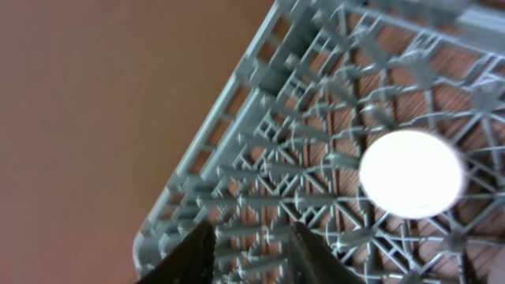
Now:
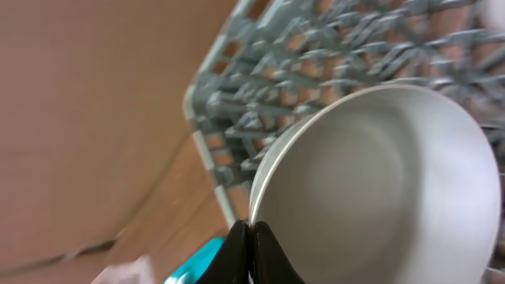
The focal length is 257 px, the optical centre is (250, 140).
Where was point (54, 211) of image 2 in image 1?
out of view
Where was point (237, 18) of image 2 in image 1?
[179, 175]
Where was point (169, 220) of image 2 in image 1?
out of view
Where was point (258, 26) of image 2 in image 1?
[200, 177]
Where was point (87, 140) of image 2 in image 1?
out of view
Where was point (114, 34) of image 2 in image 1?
[58, 200]
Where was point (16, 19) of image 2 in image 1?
out of view
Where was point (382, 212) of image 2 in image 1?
out of view
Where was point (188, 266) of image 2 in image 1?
out of view
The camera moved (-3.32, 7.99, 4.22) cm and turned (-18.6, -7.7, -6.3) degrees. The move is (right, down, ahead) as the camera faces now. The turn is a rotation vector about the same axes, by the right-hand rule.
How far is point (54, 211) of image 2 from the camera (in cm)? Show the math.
Same point in image 1: out of view, so can't triangulate
Depth ≈ 65.1 cm
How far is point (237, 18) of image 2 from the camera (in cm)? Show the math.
Same point in image 1: (179, 175)
Lens distortion: small
Corrected for the turn = (179, 175) rotated by (18.6, 7.7, 6.3) degrees = (216, 85)
Parallax in y = 85 - 18 = 67 px
Pixels from centre = 85 - 140 = -55 px
Depth = (focal length · move down - pixels from centre · move ahead) / parallax = (257 · 7.99 - (-55) · 4.22) / 67 = (2053.43 - (-232.1)) / 67 = 2285.53 / 67 = 34.1 cm
